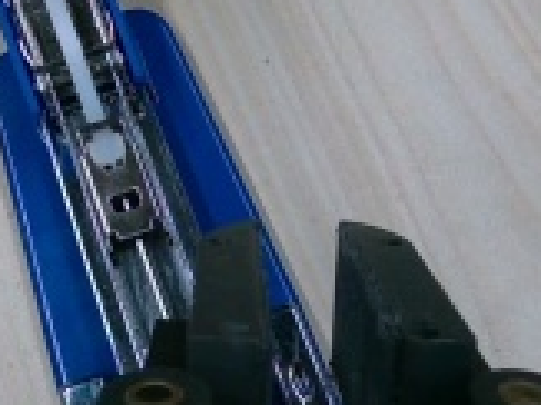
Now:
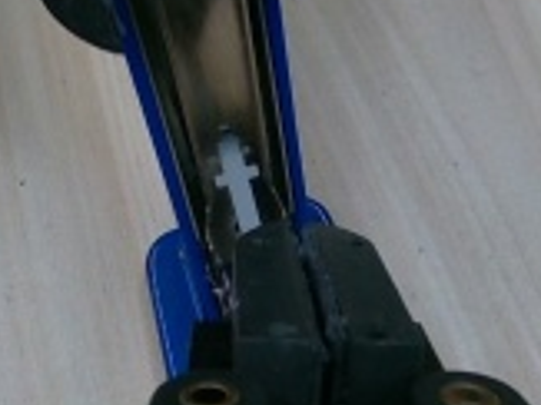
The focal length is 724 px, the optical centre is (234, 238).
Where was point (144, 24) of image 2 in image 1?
moved
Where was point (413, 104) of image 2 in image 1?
out of view
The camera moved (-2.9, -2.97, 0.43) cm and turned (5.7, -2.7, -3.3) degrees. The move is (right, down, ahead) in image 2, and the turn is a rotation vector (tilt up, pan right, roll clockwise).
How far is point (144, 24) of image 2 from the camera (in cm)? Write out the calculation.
Same point in image 1: it moved, so can't triangulate
Depth by eye ≈ 10.9 cm
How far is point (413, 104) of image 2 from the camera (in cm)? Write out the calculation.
Same point in image 1: out of view, so can't triangulate
Depth by eye ≈ 20.2 cm
